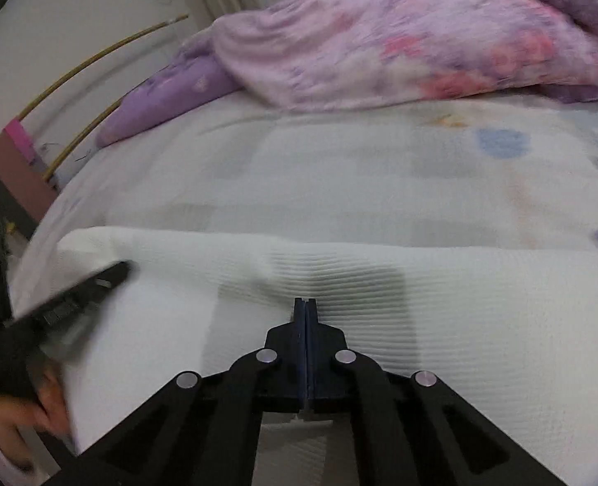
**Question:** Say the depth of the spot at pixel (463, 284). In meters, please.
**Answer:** 0.105 meters

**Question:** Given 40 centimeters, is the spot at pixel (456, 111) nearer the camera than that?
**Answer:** yes

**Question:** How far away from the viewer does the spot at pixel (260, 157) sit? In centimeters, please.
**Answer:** 26.4 centimeters

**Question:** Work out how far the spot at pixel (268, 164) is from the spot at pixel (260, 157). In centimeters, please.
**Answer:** 2.4 centimeters

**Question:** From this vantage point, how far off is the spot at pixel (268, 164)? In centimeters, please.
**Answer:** 24.8 centimeters

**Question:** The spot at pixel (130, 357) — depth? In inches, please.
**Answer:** 5.4 inches

